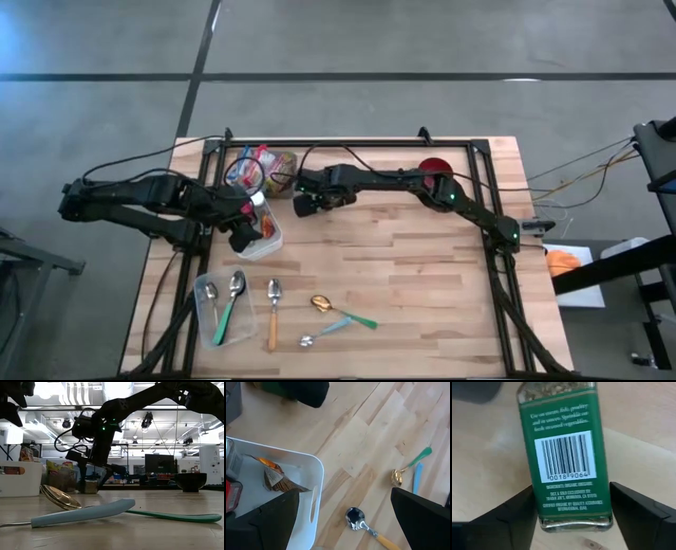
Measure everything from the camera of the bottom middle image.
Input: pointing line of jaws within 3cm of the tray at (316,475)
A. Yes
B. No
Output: B
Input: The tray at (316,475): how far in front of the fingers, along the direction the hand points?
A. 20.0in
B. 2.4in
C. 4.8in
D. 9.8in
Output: C
